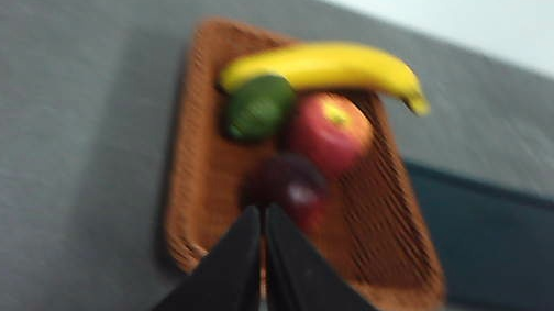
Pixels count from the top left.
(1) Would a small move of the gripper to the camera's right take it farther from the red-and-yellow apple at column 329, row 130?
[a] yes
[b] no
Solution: [b] no
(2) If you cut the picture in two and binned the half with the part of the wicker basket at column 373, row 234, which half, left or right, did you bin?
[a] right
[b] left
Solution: [a] right
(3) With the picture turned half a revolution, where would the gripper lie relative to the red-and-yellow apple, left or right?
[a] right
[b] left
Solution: [a] right
